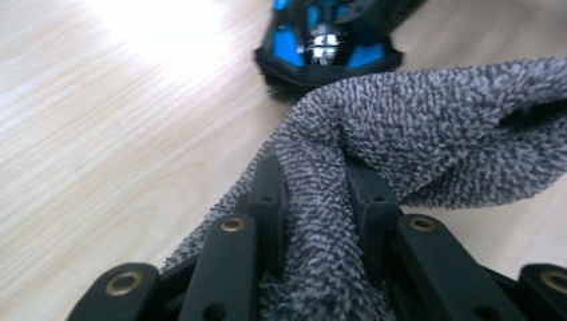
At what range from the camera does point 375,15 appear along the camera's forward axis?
125mm

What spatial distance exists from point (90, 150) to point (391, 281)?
0.158 m

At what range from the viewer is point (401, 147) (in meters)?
0.083

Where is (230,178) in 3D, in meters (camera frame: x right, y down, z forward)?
(-0.026, 0.009, 0.143)

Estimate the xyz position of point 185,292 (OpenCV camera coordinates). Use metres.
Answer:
(-0.022, 0.030, 0.065)

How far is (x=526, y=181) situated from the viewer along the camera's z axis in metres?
0.076

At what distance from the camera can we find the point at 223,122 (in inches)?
6.23

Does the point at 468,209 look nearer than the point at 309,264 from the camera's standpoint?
No

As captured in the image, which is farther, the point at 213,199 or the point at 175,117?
the point at 175,117

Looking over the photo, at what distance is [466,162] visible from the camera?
8.5 cm

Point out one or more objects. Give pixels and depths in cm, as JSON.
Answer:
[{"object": "cloth", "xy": [401, 134], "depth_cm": 8.3}, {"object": "car", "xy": [328, 54], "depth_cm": 13.9}]

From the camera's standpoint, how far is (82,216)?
138 millimetres

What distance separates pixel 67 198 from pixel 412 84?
16.1 cm

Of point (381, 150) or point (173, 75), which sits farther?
point (173, 75)

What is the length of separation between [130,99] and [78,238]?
0.080 m

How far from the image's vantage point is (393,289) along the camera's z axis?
6.8cm

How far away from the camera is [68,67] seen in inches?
7.18

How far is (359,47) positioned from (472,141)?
8.1 cm
